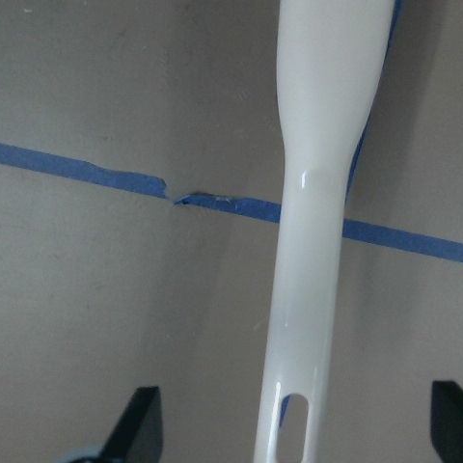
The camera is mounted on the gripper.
Where's the brush handle seen at (331, 43) relative to the claw, left or right?

Right.

Does the hand have to go higher or lower in its camera image to point at the brush handle seen at (331, 43)?

Up.

